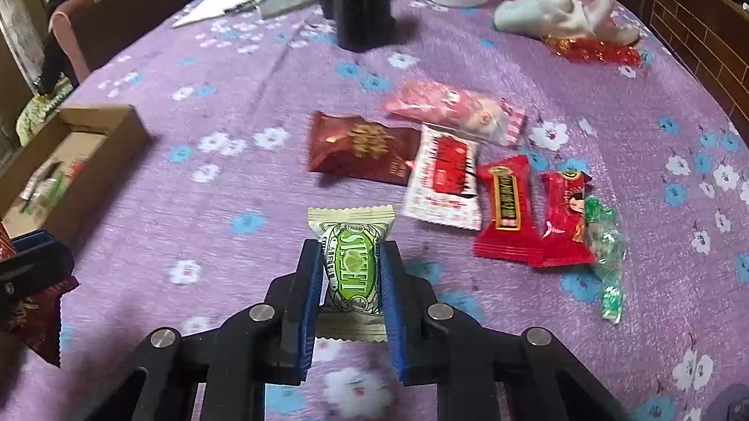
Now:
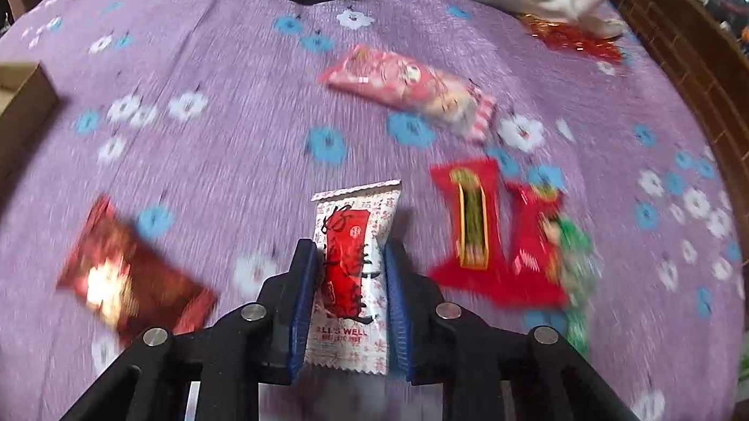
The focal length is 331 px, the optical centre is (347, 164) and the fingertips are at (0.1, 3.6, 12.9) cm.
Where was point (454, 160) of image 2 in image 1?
[491, 160]
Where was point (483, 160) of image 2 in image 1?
[515, 158]
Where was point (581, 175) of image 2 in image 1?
[605, 162]
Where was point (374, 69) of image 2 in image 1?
[422, 97]
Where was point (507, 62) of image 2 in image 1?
[532, 79]
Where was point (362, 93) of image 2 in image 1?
[415, 117]
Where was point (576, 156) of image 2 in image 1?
[599, 147]
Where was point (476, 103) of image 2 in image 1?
[508, 115]
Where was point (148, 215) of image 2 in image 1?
[242, 219]
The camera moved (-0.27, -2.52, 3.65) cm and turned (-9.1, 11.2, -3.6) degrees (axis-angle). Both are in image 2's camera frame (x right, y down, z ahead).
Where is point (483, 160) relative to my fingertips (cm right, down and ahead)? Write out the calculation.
In image 1: (515, 158)
Lens distortion: noticeable, but triangulation still works here
With the camera's turn undone = (515, 158) rotated by (9.1, -11.2, 3.6) degrees = (443, 115)
Parallax in y = 115 − 160 = -45 px
Pixels from centre = 115 − 164 = -49 px
Depth = (focal length × move down − pixels from centre × move ahead) ÷ parallax = (331 × (-2.52) − (-49) × 3.65) ÷ (-45) = (-834.12 − (-178.85)) ÷ (-45) = -655.27 ÷ (-45) = 14.6 cm
Right of the camera ≈ 6.4 cm
Down from the camera ≈ -0.2 cm
Offset = (right, down, depth) − fingertips = (6.4, -0.2, 14.6) − (0.1, 3.6, 12.9) = (6.3, -3.8, 1.7) cm
Between the fingers? no
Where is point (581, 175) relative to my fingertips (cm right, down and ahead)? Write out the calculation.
In image 1: (605, 162)
Lens distortion: too large to triangulate
Estimated depth ≈ 14.7 cm
Right of the camera ≈ 12.8 cm
Down from the camera ≈ 0.6 cm
Offset = (right, down, depth) − fingertips = (12.8, 0.6, 14.7) − (0.1, 3.6, 12.9) = (12.7, -3.0, 1.8) cm
Between the fingers? no
